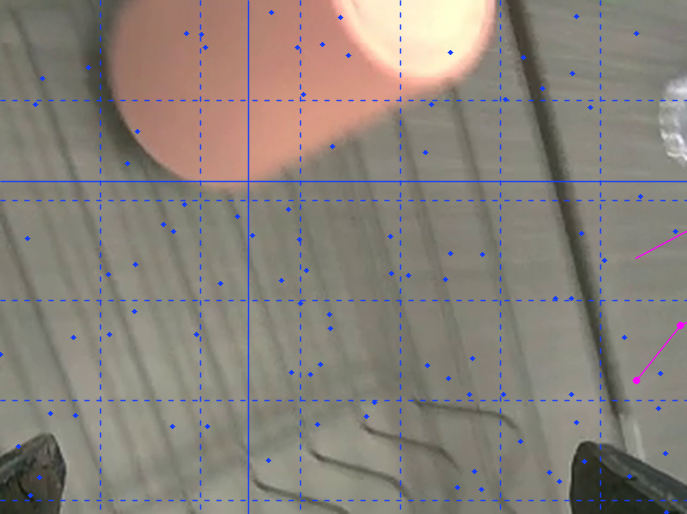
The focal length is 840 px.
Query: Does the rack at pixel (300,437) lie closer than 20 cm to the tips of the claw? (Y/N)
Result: N
